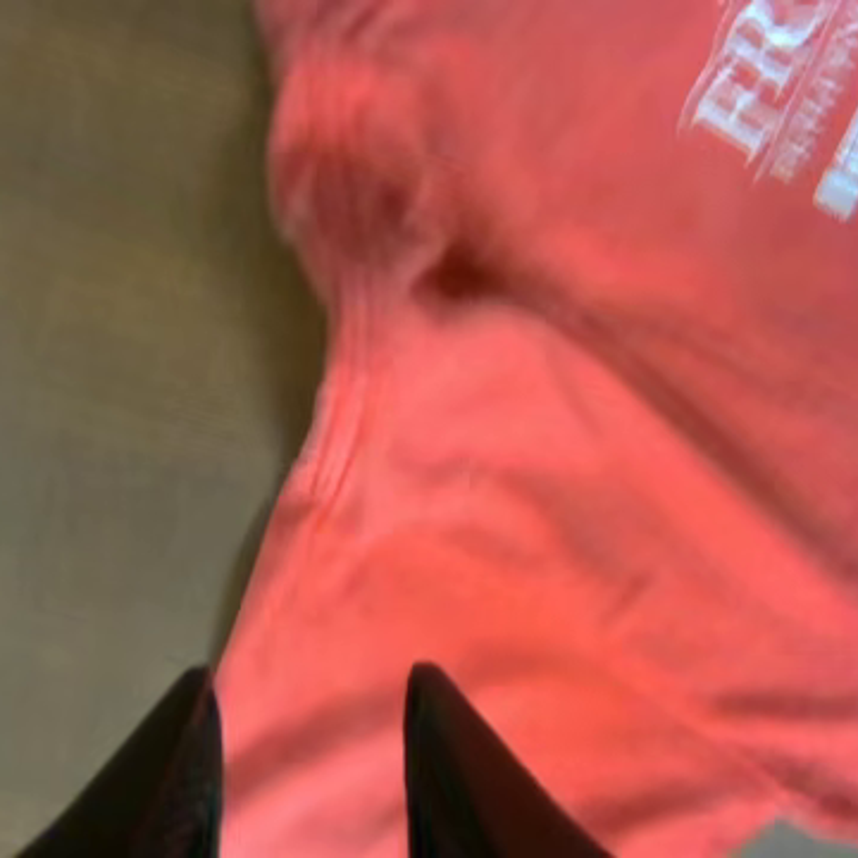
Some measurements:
Q1. How big is the gap between the gripper tips and the red-orange T-shirt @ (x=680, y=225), in cm? Return JSON.
A1. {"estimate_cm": 19.1}

